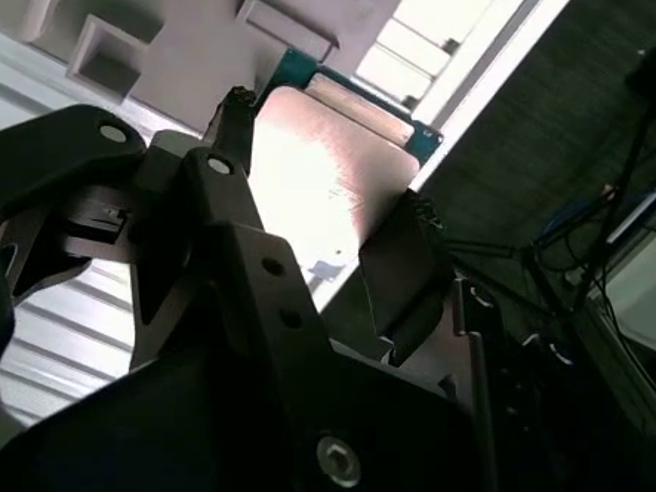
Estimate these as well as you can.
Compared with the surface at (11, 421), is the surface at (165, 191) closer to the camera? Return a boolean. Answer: False
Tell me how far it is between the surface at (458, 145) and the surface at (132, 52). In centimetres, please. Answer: Roughly 106.2 cm
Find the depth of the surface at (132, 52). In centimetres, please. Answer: Roughly 32.4 cm
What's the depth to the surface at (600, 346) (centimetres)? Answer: Roughly 113.3 cm
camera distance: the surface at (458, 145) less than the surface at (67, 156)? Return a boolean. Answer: False
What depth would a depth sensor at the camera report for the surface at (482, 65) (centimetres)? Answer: Roughly 34.8 cm
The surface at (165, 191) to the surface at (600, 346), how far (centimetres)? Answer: Roughly 117.5 cm
